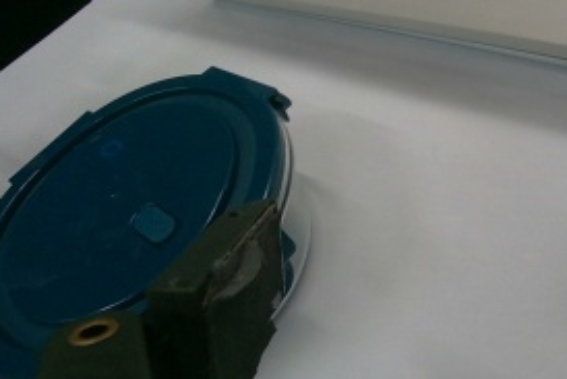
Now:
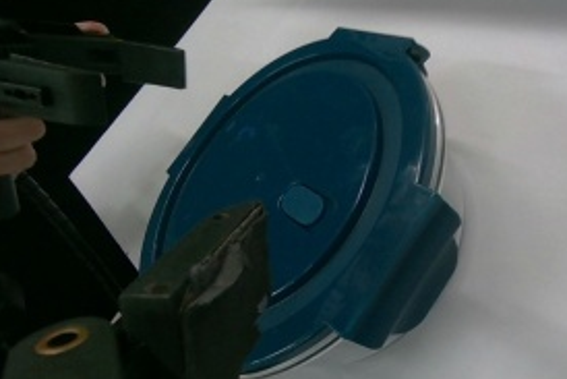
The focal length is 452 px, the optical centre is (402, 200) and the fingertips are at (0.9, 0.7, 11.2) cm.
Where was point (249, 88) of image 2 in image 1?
[115, 108]
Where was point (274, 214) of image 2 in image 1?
[126, 230]
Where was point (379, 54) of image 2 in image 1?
[245, 97]
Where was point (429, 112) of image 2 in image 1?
[280, 154]
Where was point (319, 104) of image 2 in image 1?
[180, 134]
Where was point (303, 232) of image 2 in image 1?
[151, 249]
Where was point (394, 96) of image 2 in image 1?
[252, 136]
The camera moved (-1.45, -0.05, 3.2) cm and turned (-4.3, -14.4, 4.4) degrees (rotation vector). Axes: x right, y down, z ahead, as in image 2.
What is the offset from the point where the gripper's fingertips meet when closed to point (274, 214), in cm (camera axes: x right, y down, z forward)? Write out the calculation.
Same point in image 1: (126, 230)
Lens distortion: small, but the parallax is too slight for a reliable depth
Depth by eye ≈ 16.7 cm
Right of the camera = (x - centre x) × depth / focal length = (274 - 402) × 16.7 / 452 = -4.7 cm
Down from the camera = (y - centre y) × depth / focal length = (214 - 200) × 16.7 / 452 = 0.5 cm
From the fingertips = (right, down, depth) - fingertips = (-4.7, 0.5, 16.7) - (0.9, 0.7, 11.2) = (-5.6, -0.2, 5.5) cm
Between the fingers? no
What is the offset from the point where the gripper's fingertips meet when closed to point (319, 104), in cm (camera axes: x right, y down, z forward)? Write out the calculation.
Same point in image 1: (180, 134)
Lens distortion: small
Corrected for the turn = (180, 134) rotated by (4.3, 14.4, -4.4) degrees = (301, 118)
Shift in x = 301 - 319 = -18 px
Pixels from centre = 301 - 402 = -101 px
Depth = (focal length × move right - pixels from centre × move ahead) / shift = (452 × (-1.45) - (-101) × 3.2) / (-18) = (-655.4 - (-323.2)) / (-18) = -332.2 / (-18) = 18.5 cm
Right of the camera = (x - centre x) × depth / focal length = (319 - 402) × 18.5 / 452 = -3.4 cm
Down from the camera = (y - centre y) × depth / focal length = (104 - 200) × 18.5 / 452 = -3.9 cm
From the fingertips = (right, down, depth) - fingertips = (-3.4, -3.9, 18.5) - (0.9, 0.7, 11.2) = (-4.3, -4.6, 7.3) cm
Between the fingers? no
